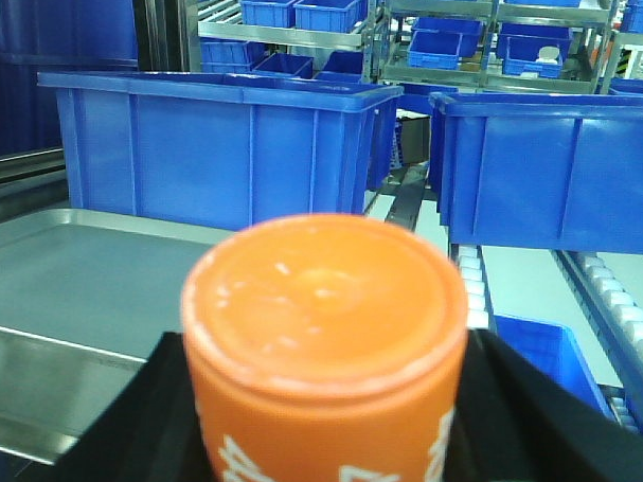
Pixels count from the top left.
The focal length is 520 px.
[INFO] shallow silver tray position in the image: (87, 272)
